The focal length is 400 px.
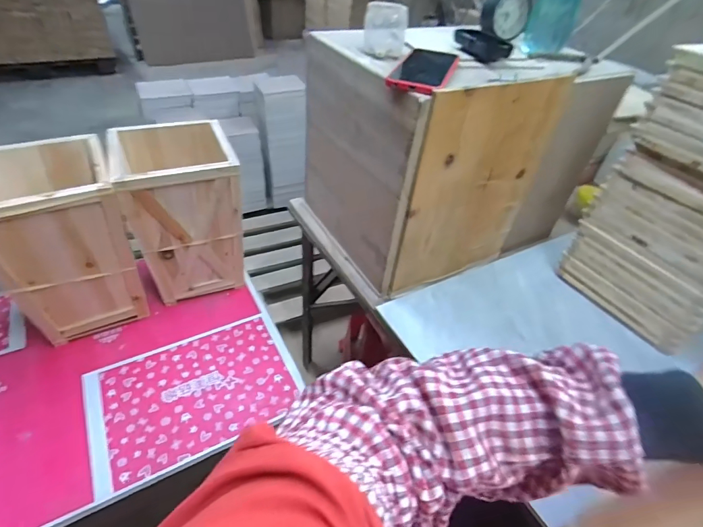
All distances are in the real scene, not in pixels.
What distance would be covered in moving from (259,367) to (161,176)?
46.0 centimetres

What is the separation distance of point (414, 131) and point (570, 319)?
0.47m

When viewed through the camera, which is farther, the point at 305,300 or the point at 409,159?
the point at 305,300

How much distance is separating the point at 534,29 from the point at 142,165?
2.920 ft

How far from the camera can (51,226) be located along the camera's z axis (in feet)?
2.38

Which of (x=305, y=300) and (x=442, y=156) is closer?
(x=442, y=156)

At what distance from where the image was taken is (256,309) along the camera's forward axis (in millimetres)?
1046

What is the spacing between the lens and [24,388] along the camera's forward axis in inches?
32.44

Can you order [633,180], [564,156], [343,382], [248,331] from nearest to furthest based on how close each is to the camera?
[343,382]
[633,180]
[564,156]
[248,331]

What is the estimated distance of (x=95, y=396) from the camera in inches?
32.56

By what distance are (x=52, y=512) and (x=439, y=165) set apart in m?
0.85

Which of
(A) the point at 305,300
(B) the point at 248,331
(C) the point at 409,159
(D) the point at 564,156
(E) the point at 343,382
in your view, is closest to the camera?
(E) the point at 343,382

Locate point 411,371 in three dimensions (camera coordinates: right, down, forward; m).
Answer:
(0.040, 0.072, 0.263)

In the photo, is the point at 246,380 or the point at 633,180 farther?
the point at 246,380

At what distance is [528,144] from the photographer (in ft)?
2.20

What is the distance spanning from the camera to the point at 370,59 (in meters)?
0.61

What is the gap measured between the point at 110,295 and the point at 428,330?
72.1cm

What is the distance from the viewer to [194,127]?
975mm

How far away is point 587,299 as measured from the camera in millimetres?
771

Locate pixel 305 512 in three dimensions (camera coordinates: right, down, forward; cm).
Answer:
(-1.8, 10.0, 15.9)

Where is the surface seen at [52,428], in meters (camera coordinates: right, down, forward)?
(-0.583, 0.322, 0.773)

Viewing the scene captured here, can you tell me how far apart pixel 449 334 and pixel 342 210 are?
307mm

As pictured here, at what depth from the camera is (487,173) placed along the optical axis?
2.142 feet
